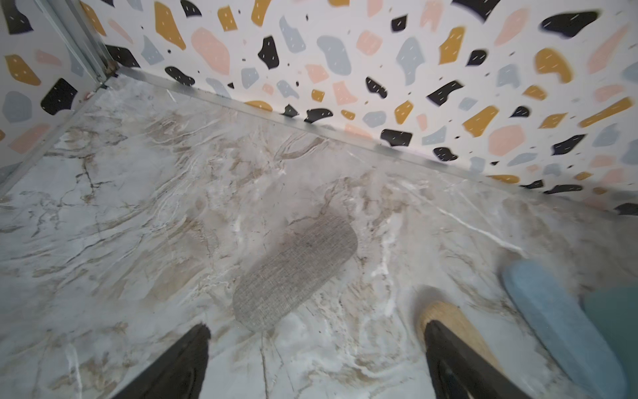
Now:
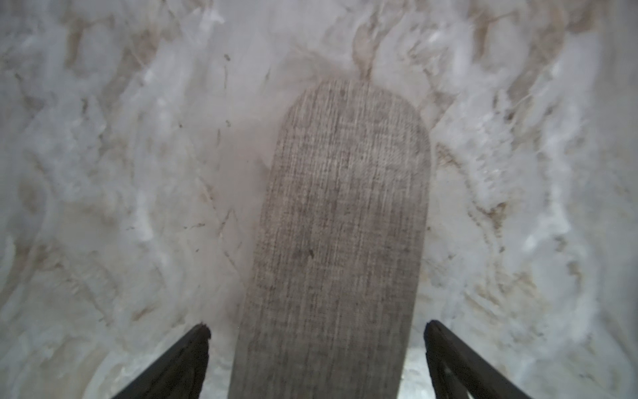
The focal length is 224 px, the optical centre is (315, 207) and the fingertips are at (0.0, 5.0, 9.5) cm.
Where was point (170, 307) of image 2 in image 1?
[236, 257]
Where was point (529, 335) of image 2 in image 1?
[369, 308]
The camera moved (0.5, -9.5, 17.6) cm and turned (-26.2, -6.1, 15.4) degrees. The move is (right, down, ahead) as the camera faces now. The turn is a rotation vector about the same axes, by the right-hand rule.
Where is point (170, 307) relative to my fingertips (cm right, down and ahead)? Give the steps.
Same point in image 1: (236, 257)
Lens distortion: small
With the camera's turn undone = (236, 257) rotated by (26.2, 6.1, -15.4) degrees = (265, 169)
Disparity in y = 169 − 307 = -138 px
Pixels from centre = 169 − 207 = -38 px
Depth = (focal length × move down − pixels from centre × move ahead) ÷ disparity = (224 × (-9.5) − (-38) × 17.6) ÷ (-138) = (-2128 − (-668.8)) ÷ (-138) = -1459.2 ÷ (-138) = 10.6 cm
Right of the camera ≈ -6.9 cm
Down from the camera ≈ 4.4 cm
Offset = (right, down, depth) − fingertips = (-6.9, 4.4, 10.6) − (0.0, 5.0, 9.5) = (-6.9, -0.6, 1.1) cm
Between the fingers? no
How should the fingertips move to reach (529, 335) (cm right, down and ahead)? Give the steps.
Same point in image 1: (369, 308)
Lens distortion: small
With the camera's turn undone = (369, 308) rotated by (26.2, 6.1, -15.4) degrees = (401, 182)
Disparity in y = 182 − 335 = -153 px
Pixels from centre = 182 − 207 = -25 px
Depth = (focal length × move down − pixels from centre × move ahead) ÷ disparity = (224 × (-9.5) − (-25) × 17.6) ÷ (-153) = (-2128 − (-440)) ÷ (-153) = -1688 ÷ (-153) = 11.0 cm
Right of the camera ≈ 10.6 cm
Down from the camera ≈ 5.9 cm
Offset = (right, down, depth) − fingertips = (10.6, 5.9, 11.0) − (0.0, 5.0, 9.5) = (10.6, 0.9, 1.5) cm
Between the fingers? no
